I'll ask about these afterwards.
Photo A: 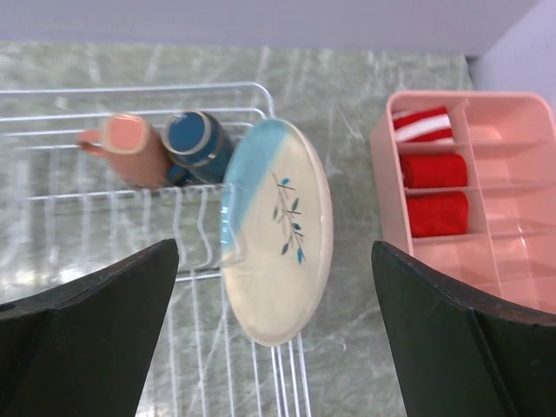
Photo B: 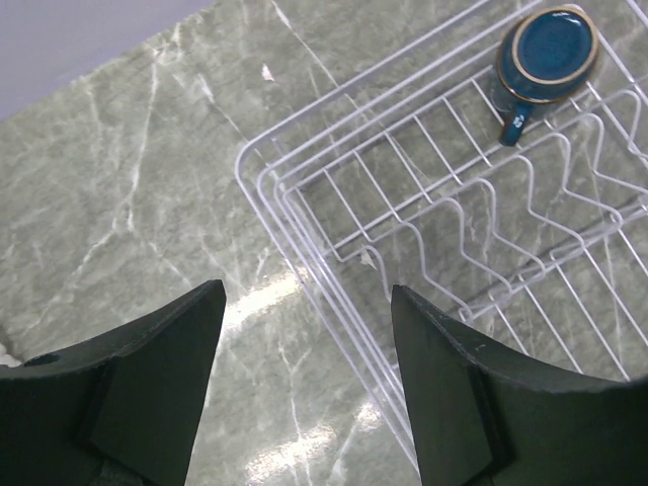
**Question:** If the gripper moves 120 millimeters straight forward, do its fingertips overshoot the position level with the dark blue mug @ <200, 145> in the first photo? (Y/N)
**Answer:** N

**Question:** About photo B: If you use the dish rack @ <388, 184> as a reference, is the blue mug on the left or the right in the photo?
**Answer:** right

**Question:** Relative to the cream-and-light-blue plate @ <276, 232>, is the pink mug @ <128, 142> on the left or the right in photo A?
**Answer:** left

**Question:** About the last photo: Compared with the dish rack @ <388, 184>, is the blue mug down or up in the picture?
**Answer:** up

